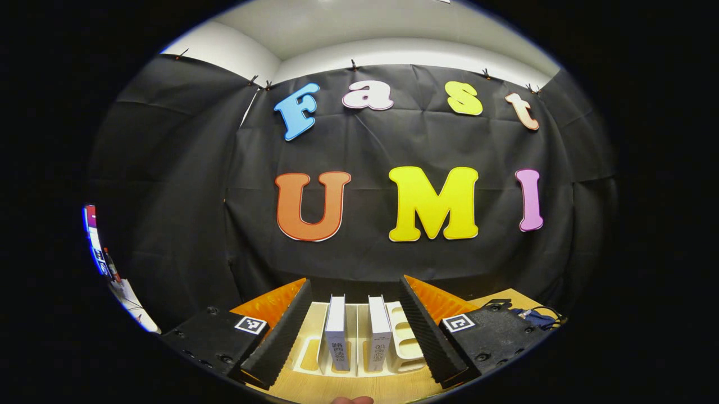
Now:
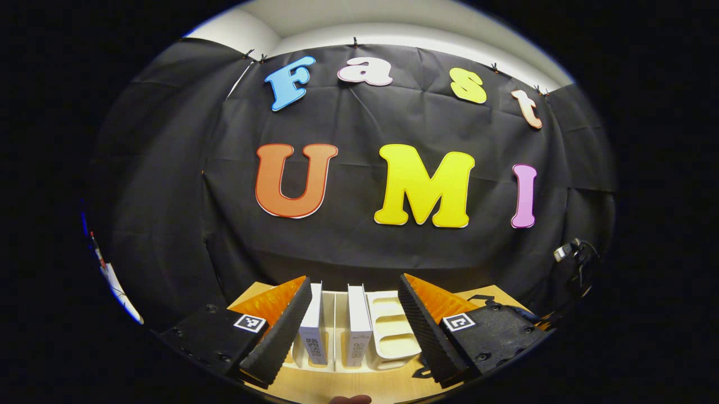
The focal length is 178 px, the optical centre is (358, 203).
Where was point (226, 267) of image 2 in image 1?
[250, 288]
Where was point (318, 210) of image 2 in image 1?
[337, 233]
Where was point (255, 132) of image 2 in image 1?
[271, 161]
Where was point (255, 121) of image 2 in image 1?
[270, 150]
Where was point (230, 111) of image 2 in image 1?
[244, 141]
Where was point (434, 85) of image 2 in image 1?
[432, 103]
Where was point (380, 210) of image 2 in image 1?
[394, 229]
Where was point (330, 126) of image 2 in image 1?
[341, 153]
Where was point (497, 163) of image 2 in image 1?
[500, 171]
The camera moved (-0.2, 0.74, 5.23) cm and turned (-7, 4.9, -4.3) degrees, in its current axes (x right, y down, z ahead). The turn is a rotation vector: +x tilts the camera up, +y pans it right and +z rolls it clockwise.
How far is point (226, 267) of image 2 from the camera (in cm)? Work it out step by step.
Same point in image 1: (250, 288)
Lens distortion: too large to triangulate
Depth ≈ 59.0 cm
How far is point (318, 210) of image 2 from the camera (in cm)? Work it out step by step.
Same point in image 1: (337, 233)
Lens distortion: small
Corrected for the turn = (337, 233) rotated by (7, -4.9, 4.3) degrees = (320, 209)
Parallax in x = 320 - 318 = 2 px, too small to triangulate
Depth ≈ 55.9 cm
